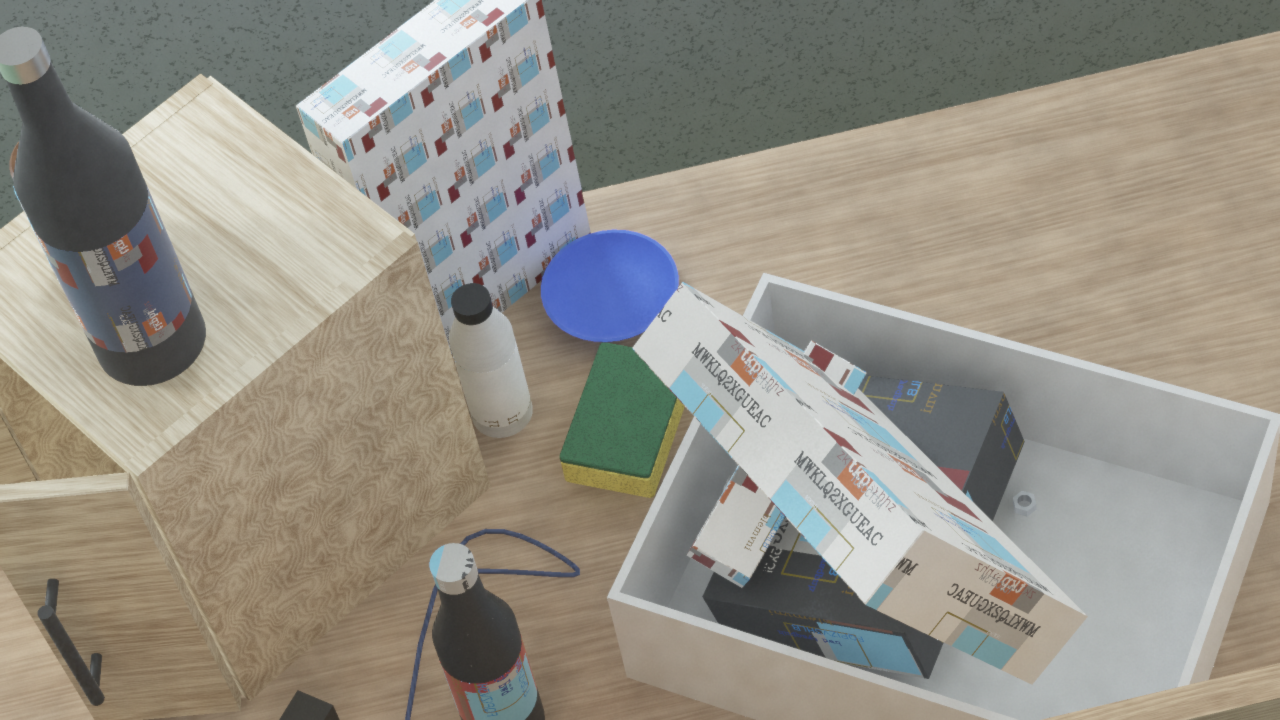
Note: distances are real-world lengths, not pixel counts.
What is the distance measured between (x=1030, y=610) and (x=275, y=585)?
559 millimetres

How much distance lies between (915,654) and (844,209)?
46.8cm

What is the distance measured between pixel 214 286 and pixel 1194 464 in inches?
28.95

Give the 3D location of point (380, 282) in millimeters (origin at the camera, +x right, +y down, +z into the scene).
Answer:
(-178, -53, 1832)

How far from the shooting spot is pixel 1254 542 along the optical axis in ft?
6.503

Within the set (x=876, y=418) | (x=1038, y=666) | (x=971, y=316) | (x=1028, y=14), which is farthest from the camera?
(x=1028, y=14)

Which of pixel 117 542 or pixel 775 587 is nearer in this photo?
pixel 117 542

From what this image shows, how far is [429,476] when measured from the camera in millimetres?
2021

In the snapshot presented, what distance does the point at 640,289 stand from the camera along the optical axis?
2.185 metres

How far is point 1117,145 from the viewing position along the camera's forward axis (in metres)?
2.219

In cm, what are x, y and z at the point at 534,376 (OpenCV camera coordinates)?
(-8.5, 1.3, 215.2)

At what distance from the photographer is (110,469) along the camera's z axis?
210.9 centimetres

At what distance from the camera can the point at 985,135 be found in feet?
7.350

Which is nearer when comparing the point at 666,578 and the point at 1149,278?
the point at 666,578

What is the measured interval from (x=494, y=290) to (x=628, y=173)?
0.490 meters

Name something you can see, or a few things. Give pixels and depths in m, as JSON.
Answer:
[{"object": "box", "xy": [460, 144], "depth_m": 2.016}, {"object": "bottle", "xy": [98, 225], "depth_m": 1.655}]

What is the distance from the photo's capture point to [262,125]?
1.914 metres

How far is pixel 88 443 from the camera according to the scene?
2.070 meters
